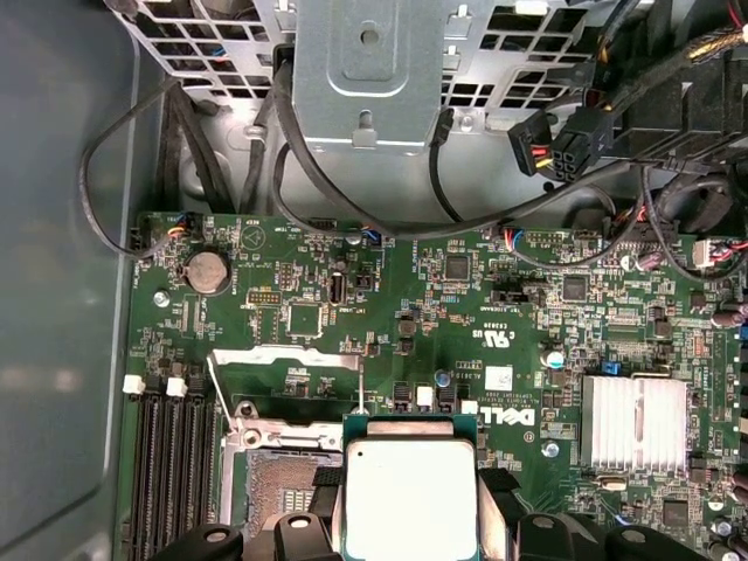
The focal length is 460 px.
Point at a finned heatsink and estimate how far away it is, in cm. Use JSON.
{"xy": [635, 421], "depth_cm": 21.3}
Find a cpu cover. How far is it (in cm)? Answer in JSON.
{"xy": [285, 354], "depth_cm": 22.8}
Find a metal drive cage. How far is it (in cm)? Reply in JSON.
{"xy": [368, 69], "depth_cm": 15.0}
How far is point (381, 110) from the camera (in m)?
0.15
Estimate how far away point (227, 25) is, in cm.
17.8
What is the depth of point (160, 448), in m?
0.22
